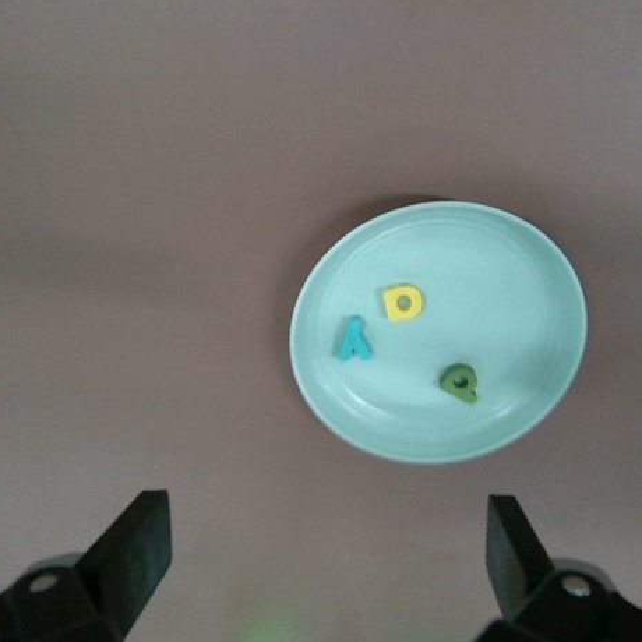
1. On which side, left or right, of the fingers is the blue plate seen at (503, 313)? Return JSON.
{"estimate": "right"}
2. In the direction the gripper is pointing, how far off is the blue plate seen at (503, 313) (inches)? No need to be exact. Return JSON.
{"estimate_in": 8}
